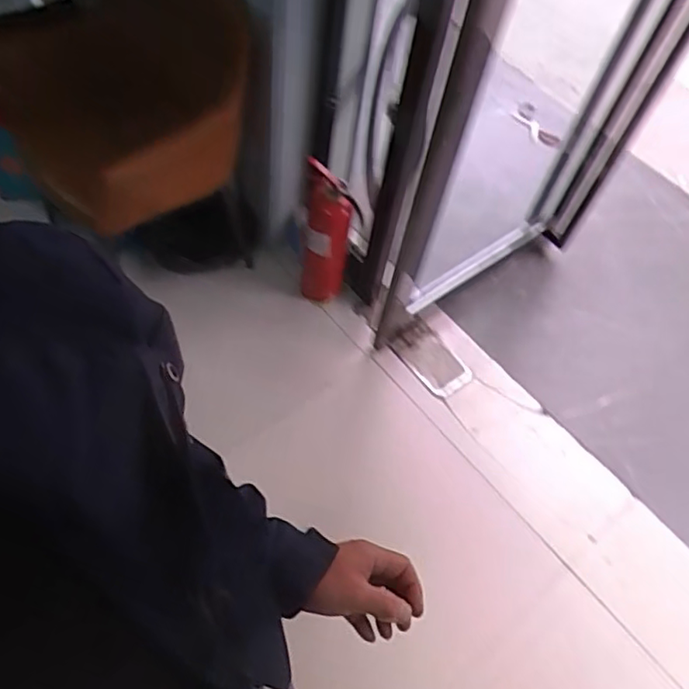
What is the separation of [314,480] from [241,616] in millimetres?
1365

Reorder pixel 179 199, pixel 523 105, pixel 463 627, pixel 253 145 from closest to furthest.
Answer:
pixel 463 627 → pixel 253 145 → pixel 179 199 → pixel 523 105

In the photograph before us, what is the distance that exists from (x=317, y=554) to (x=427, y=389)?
1.285 metres

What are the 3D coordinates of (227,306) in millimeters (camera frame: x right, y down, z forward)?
(-370, -122, 1950)

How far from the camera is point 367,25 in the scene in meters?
1.479

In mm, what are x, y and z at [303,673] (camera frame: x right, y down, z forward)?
(-92, 741, 1390)

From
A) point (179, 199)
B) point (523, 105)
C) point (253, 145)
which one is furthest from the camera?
point (523, 105)

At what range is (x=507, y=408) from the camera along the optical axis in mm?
1790

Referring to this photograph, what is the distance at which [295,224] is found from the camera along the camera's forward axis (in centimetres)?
184.0

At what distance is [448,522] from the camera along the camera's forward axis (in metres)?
1.624

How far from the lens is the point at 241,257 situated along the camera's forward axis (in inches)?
73.65

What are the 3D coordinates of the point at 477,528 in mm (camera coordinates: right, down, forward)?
(349, 483, 1617)

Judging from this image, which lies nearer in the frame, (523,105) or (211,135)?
(211,135)

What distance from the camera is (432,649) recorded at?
143.1 cm

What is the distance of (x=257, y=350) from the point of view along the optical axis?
6.247 ft

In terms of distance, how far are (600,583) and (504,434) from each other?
441mm

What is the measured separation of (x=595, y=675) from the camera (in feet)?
4.641

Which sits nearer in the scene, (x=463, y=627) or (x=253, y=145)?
(x=463, y=627)

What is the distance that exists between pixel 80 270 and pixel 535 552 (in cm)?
152.3

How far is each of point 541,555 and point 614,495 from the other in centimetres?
27.8

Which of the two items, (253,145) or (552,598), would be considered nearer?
(552,598)

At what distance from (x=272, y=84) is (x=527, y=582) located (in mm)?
1367

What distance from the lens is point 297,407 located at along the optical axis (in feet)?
5.987
